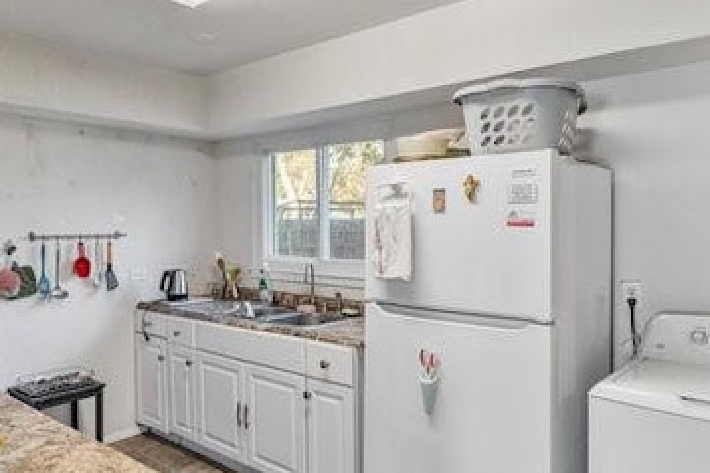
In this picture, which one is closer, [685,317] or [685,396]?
[685,396]

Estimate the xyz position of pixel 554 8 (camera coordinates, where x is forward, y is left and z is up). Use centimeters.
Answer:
(222, -74, 85)

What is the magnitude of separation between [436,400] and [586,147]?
1.23 meters

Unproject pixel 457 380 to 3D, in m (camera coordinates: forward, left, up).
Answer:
(2.08, -0.36, -0.51)

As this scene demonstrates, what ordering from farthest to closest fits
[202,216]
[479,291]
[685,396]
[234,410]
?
[202,216] > [234,410] > [479,291] > [685,396]

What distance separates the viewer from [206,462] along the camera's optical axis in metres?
3.38

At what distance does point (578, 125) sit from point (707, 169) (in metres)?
0.50

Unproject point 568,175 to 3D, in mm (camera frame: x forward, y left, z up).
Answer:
(1994, -713, 207)

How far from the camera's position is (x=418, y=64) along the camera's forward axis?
2621 mm

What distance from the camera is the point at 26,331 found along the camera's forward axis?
3.24 meters

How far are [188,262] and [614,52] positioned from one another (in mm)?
2999

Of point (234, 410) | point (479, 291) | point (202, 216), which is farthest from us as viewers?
point (202, 216)

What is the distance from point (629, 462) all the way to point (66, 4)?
8.83 ft

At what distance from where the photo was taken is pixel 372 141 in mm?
3381

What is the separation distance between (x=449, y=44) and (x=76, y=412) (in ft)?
9.38

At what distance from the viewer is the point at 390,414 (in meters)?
2.28

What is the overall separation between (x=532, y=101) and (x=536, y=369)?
0.89 m

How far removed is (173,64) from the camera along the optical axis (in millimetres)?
3368

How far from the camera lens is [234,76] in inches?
138

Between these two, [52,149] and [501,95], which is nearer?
[501,95]

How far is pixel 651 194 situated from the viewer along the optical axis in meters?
2.34

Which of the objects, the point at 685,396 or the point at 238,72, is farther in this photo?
the point at 238,72

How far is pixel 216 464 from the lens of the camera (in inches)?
132
